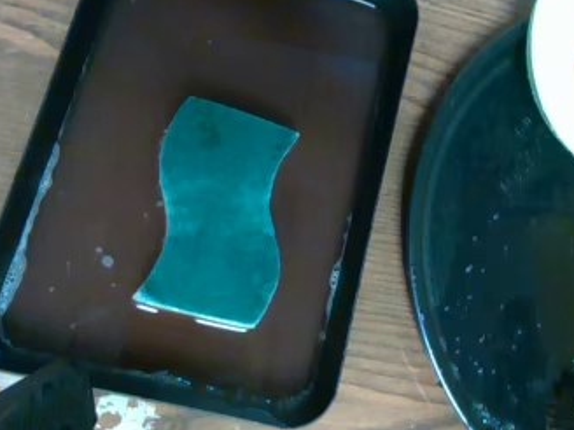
State whether the gripper appears to the left or right of the teal sponge in the photo.
Answer:
right
The brown tray seen at <109, 135> is the destination. Which way should the teal sponge be pushed: left or right?
Answer:
left
Assuming the fingertips can cover 52 cm in a straight line, is the black tray seen at <476, 275> too far for them to reach? Answer yes or no.
Answer:
no
